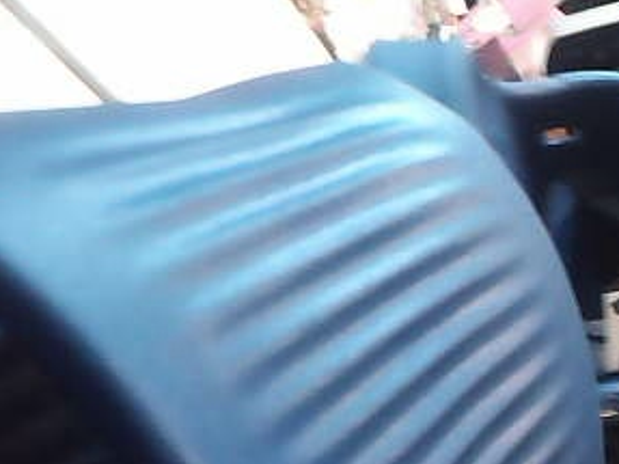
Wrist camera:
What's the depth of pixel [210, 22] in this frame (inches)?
Estimated at 26.7 inches.
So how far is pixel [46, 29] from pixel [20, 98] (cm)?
Looks like 6.7 centimetres.
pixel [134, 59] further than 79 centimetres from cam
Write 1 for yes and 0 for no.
0
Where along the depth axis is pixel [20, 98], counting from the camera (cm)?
The depth is 42.6 centimetres.
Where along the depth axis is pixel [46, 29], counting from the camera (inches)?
Around 18.9 inches.
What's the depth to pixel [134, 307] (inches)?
Roughly 3.1 inches from the viewpoint.
